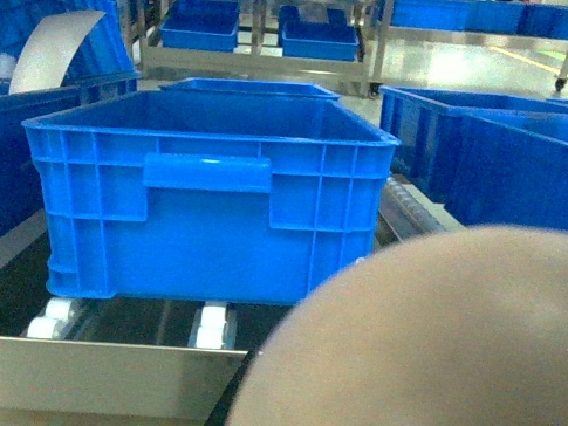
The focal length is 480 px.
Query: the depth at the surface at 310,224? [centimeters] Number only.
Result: 42.1
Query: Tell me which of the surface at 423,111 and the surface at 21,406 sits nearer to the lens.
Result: surface at 21,406
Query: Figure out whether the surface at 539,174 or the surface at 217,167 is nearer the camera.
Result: surface at 217,167
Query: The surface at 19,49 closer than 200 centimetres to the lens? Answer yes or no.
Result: Yes.
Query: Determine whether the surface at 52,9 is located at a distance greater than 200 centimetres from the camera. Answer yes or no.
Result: No.
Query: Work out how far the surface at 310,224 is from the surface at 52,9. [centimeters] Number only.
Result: 78.6
